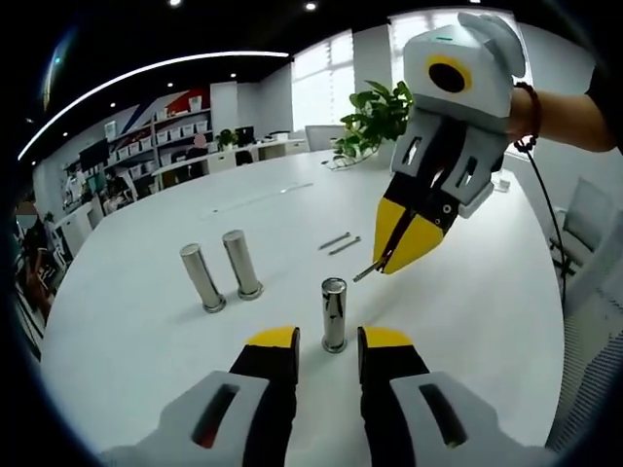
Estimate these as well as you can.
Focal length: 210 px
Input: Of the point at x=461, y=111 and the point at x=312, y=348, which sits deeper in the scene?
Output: The point at x=312, y=348.
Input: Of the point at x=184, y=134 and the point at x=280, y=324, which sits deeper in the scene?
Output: The point at x=184, y=134.
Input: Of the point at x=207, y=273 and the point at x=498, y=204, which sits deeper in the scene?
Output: The point at x=498, y=204.
